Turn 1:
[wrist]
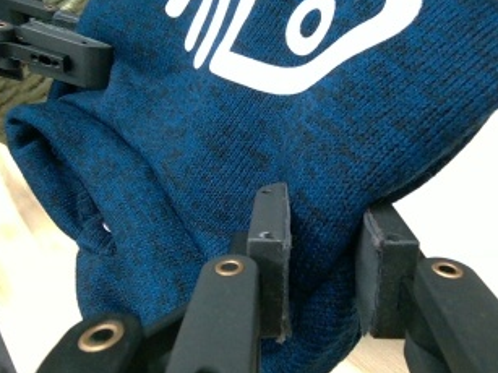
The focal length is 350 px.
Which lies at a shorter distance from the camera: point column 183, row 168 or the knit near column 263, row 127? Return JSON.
{"answer": "knit near column 263, row 127"}
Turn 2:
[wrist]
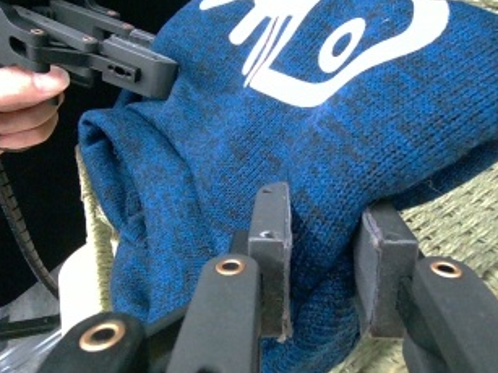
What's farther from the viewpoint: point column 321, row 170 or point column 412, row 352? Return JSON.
{"answer": "point column 321, row 170"}
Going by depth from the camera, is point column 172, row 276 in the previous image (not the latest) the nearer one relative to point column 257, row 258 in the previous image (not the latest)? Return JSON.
{"answer": false}
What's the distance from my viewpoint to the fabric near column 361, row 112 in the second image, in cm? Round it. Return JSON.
{"answer_cm": 9}
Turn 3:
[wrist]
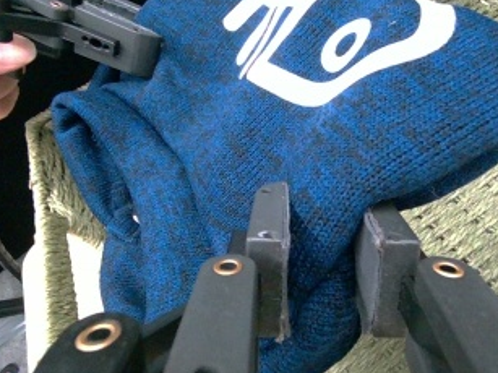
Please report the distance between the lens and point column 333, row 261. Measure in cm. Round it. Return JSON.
{"answer_cm": 9}
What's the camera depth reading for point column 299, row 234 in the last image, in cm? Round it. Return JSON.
{"answer_cm": 9}
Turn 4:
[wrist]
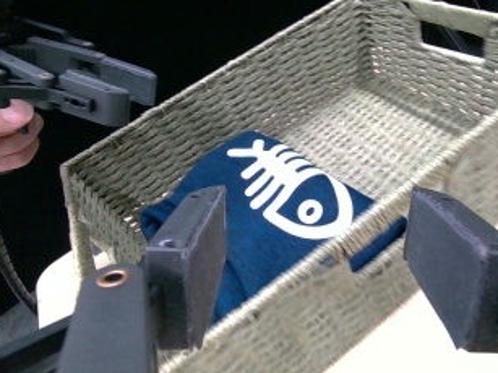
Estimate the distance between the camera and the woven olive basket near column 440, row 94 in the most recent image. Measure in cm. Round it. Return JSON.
{"answer_cm": 38}
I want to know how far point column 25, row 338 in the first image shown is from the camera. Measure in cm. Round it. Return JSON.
{"answer_cm": 30}
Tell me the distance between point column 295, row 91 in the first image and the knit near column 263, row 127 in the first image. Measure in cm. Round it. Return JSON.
{"answer_cm": 2}
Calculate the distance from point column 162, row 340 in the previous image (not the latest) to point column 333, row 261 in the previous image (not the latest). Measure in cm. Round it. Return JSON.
{"answer_cm": 4}
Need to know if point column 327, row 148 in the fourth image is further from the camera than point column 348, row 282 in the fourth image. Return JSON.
{"answer": true}
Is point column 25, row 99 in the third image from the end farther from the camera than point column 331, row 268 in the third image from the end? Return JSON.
{"answer": true}
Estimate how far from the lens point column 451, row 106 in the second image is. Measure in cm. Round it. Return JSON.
{"answer_cm": 7}
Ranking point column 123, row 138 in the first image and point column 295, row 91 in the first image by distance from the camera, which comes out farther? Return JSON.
{"answer": "point column 123, row 138 in the first image"}
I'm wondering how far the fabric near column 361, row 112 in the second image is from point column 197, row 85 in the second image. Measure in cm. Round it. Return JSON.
{"answer_cm": 12}
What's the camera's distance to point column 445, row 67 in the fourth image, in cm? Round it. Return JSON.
{"answer_cm": 35}
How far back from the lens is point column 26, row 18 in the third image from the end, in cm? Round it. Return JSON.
{"answer_cm": 19}
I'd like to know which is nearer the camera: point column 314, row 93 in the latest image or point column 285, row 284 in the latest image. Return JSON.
{"answer": "point column 285, row 284 in the latest image"}
